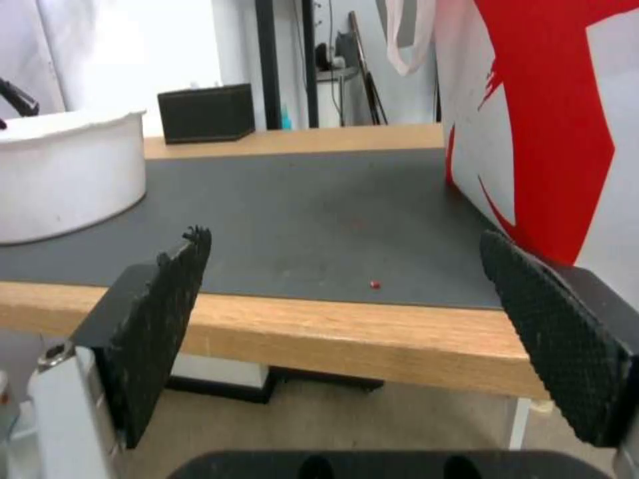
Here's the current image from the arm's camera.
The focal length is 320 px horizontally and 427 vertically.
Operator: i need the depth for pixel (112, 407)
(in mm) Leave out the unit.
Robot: 75
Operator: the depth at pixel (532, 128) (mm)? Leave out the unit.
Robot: 200
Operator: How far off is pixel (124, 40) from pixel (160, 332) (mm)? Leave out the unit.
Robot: 1050
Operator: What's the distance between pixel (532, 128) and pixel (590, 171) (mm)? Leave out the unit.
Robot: 38
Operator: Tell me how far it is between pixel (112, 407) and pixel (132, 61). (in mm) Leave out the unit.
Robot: 1052
